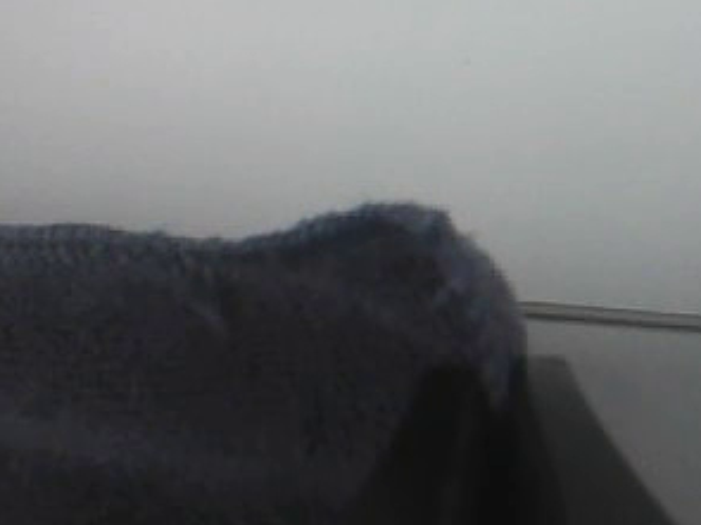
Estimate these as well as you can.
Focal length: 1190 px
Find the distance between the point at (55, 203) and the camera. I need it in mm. 244 mm.
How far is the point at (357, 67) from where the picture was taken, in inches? 9.0 in.
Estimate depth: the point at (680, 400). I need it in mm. 200 mm.
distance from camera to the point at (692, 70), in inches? 8.1 in.
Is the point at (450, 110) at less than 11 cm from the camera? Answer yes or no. No.
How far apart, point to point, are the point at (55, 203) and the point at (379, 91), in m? 0.069 m.
